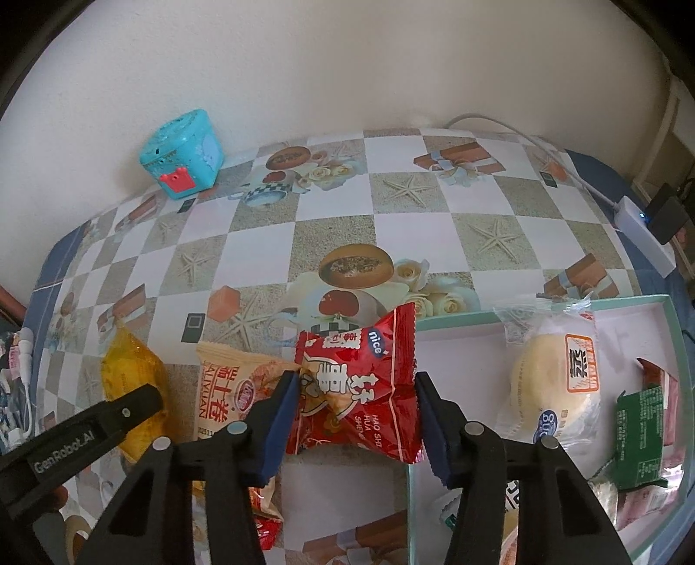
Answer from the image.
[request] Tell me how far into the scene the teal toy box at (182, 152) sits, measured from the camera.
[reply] 20 cm from the camera.
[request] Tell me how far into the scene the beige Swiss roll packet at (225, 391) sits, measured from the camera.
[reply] 12 cm from the camera.
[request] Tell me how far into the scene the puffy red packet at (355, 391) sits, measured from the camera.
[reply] 11 cm from the camera.
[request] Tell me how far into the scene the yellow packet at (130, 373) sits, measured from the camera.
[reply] 12 cm from the camera.
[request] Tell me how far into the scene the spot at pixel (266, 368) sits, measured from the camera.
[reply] 14 cm from the camera.
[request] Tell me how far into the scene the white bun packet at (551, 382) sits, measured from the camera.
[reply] 10 cm from the camera.
